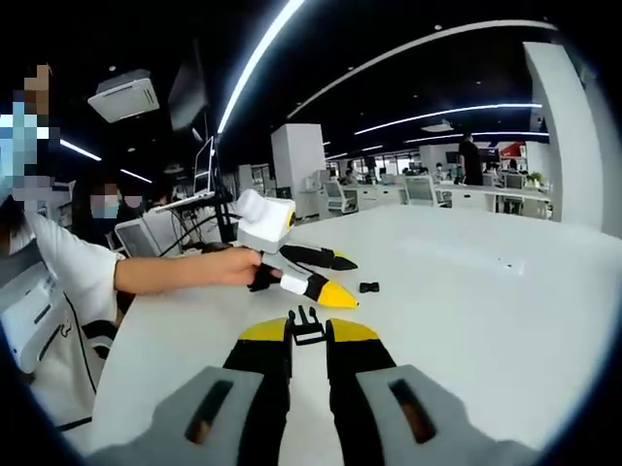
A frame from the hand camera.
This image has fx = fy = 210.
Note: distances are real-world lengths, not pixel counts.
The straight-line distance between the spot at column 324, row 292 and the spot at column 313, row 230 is 48.4 centimeters.
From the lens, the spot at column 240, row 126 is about 462.4 centimeters away.
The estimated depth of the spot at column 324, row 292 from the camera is 23.5 centimeters.
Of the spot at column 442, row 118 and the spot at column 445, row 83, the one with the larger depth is the spot at column 442, row 118.
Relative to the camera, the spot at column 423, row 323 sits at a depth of 18.9 centimeters.
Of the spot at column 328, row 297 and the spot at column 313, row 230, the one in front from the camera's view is the spot at column 328, row 297.
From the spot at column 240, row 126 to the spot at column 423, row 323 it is 563.6 centimeters.
